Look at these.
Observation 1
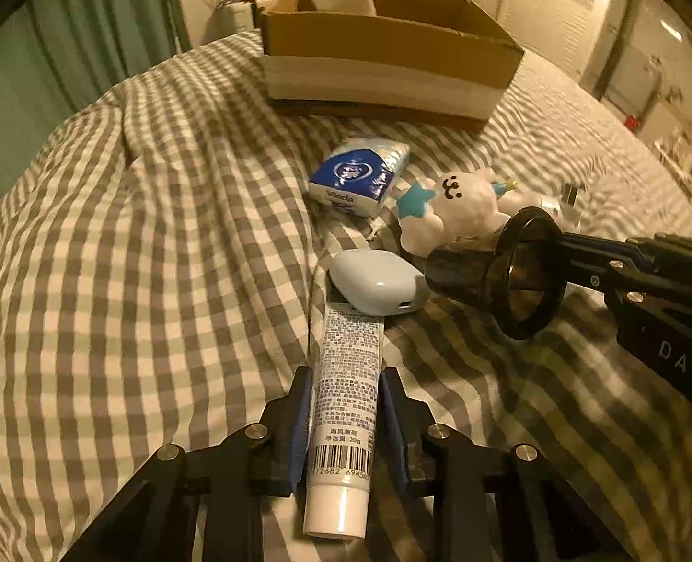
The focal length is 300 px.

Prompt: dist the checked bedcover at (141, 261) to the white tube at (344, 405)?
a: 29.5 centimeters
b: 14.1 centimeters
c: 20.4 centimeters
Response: b

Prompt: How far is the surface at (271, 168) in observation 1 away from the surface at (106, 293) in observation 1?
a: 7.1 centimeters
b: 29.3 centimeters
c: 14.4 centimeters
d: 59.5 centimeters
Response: c

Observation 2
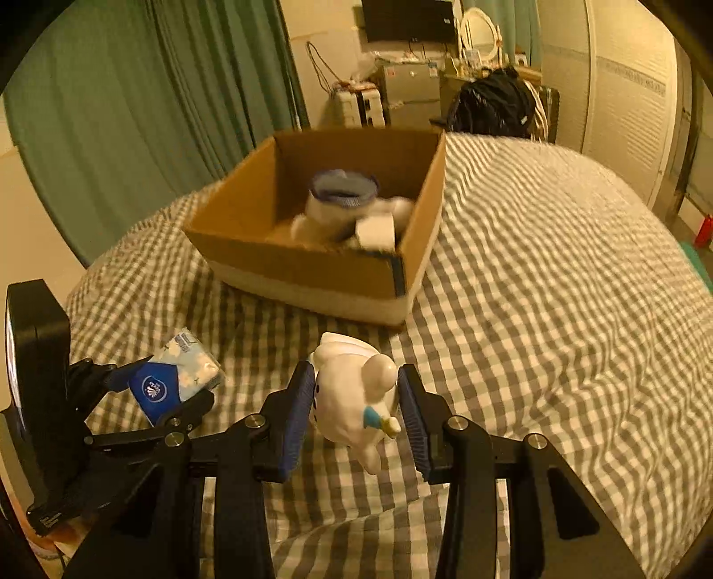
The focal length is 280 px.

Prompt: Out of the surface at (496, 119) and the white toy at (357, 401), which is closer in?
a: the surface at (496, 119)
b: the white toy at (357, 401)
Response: b

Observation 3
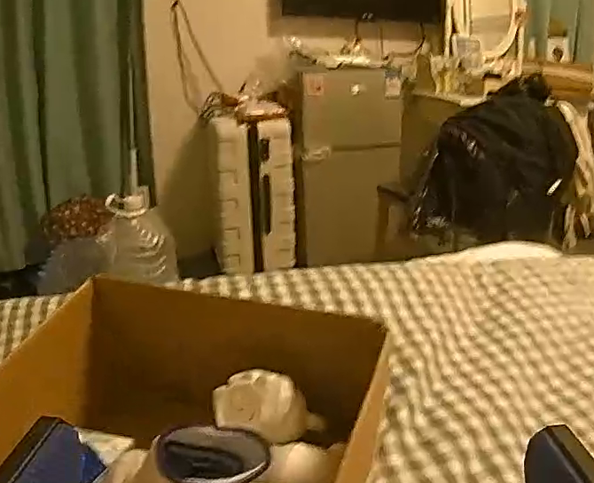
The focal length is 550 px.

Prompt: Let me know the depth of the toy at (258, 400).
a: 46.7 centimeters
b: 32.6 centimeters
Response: b

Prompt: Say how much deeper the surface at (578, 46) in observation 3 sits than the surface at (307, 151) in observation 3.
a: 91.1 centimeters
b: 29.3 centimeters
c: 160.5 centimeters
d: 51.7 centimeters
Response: d

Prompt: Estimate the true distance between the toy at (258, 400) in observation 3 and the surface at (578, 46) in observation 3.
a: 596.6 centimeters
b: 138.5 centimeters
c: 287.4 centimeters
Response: c

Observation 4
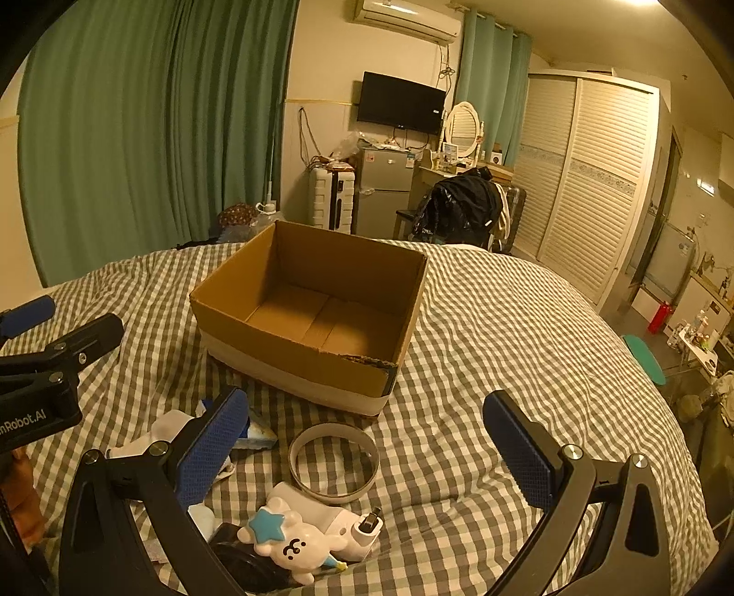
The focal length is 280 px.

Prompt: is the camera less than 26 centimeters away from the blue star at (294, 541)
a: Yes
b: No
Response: a

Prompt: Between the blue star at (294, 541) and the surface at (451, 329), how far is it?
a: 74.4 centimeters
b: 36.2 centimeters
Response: b

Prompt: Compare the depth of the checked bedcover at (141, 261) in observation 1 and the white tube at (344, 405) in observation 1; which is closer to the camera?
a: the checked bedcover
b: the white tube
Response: b

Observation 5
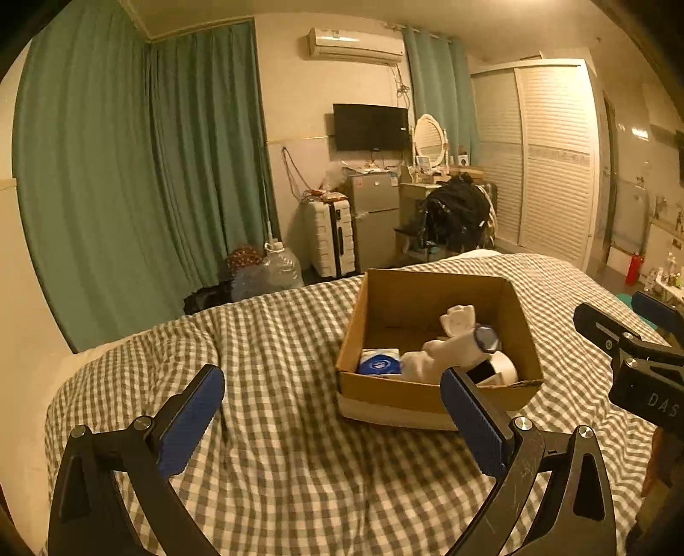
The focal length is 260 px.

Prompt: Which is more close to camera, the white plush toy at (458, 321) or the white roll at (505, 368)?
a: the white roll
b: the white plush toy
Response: a

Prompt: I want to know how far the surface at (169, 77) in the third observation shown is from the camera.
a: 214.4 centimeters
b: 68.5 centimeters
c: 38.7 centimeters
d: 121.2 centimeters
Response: a

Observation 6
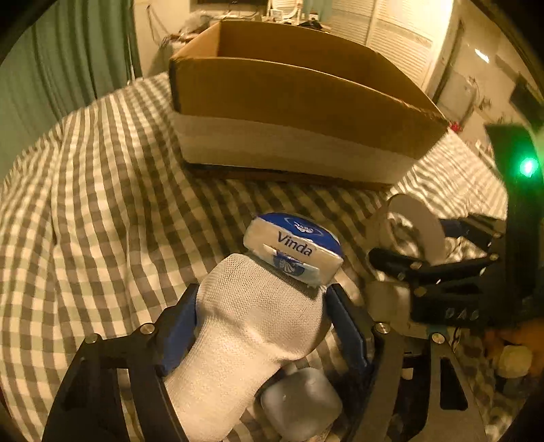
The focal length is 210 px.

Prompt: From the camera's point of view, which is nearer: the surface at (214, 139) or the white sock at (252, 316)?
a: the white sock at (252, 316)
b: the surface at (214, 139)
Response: a

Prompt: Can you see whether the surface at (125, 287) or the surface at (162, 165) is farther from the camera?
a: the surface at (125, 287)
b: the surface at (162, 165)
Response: b

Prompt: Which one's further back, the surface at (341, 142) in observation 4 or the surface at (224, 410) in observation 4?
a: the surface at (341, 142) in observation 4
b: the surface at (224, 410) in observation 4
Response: a

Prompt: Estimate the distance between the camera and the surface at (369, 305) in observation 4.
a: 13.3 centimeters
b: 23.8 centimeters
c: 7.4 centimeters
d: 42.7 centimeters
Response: d

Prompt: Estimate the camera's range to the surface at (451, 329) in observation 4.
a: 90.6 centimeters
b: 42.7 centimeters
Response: b

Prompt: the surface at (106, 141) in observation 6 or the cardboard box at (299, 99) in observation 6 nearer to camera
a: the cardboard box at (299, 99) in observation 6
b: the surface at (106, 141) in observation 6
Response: a

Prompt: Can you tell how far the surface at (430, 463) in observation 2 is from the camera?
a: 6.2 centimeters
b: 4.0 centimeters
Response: a

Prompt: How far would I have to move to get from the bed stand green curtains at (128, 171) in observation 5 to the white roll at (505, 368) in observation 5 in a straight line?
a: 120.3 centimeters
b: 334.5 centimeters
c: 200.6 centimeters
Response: c

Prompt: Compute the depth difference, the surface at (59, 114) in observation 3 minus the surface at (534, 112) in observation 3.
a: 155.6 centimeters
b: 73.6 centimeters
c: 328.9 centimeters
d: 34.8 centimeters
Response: b

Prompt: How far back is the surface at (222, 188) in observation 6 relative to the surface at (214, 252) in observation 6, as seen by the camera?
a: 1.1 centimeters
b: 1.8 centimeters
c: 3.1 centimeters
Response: c

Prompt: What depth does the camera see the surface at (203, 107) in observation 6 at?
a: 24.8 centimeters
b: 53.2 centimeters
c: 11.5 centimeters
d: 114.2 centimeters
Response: c

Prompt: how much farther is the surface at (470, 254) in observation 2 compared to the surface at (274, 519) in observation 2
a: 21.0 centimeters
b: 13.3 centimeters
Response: b

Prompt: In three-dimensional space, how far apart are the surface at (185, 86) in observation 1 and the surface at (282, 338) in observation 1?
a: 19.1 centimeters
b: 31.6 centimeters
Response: b

